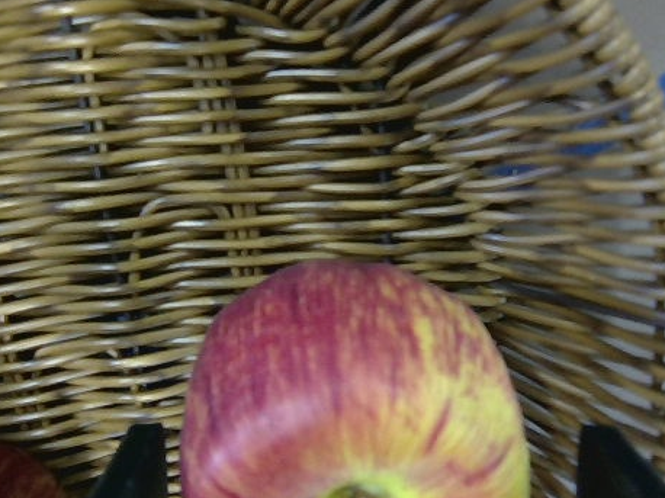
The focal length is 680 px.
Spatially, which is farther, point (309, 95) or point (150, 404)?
point (150, 404)

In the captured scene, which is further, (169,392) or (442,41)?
(169,392)

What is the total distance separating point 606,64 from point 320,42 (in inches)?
2.61

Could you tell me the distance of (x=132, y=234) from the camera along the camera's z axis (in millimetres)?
175

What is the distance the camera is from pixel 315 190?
0.572 ft

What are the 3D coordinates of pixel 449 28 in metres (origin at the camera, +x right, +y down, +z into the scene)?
(0.026, -0.049, 0.148)

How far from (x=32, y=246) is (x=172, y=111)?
0.050 metres

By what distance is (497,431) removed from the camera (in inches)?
5.23

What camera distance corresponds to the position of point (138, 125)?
0.165m

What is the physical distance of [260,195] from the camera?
17.3cm

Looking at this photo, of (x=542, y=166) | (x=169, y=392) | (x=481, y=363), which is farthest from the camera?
(x=169, y=392)

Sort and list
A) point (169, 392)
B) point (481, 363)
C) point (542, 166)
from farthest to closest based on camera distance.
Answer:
1. point (169, 392)
2. point (542, 166)
3. point (481, 363)

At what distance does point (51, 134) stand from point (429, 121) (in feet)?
0.305

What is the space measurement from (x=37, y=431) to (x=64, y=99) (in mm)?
92

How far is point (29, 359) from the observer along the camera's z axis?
18.2 centimetres

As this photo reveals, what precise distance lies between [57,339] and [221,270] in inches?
1.86

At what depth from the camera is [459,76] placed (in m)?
0.156

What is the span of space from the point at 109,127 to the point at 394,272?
0.257ft

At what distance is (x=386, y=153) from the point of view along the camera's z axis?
0.174 metres

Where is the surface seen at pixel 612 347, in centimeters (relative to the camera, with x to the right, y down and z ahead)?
(7.1, 2.5, 17.5)

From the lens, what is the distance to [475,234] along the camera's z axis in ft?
0.586

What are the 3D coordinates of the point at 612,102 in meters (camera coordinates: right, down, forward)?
(0.056, -0.030, 0.138)

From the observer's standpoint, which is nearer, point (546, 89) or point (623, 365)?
point (546, 89)
